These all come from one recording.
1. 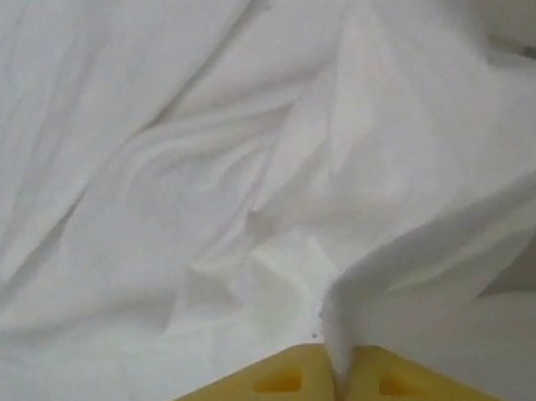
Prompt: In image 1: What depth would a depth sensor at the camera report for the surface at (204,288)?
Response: 34.9 cm

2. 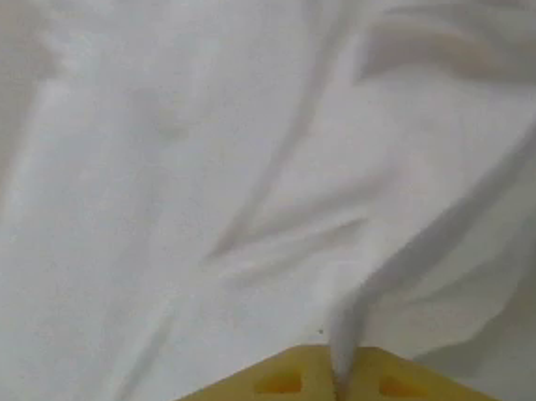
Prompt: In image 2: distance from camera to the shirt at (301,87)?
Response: 33.5 cm

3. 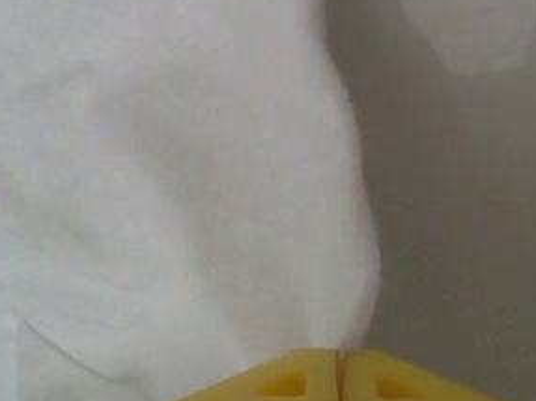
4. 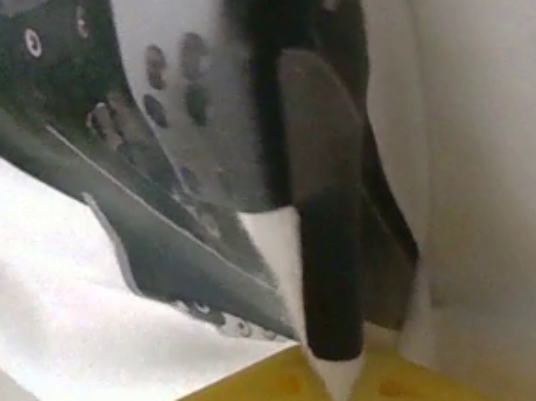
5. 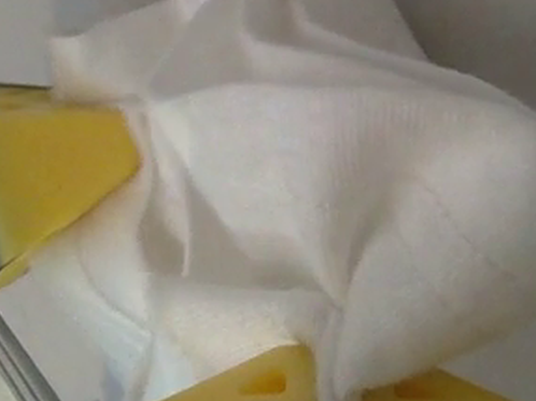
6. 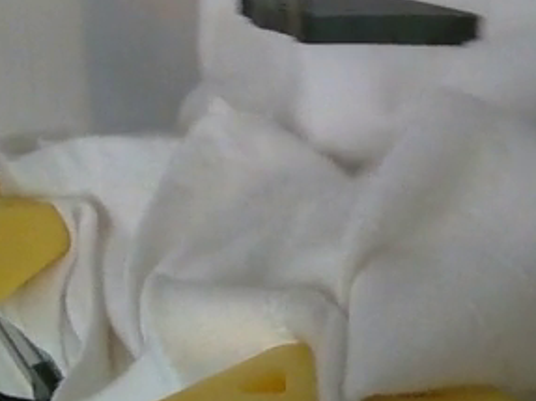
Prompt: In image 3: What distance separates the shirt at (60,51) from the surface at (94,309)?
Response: 6.1 cm

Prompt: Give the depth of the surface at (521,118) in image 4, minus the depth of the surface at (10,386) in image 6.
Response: -64.0 cm

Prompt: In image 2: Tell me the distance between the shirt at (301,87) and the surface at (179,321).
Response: 18.5 cm

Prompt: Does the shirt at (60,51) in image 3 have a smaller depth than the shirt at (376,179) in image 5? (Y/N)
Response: N

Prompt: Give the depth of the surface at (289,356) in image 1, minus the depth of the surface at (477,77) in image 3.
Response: -4.6 cm

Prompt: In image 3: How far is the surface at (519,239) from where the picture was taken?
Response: 14.1 cm

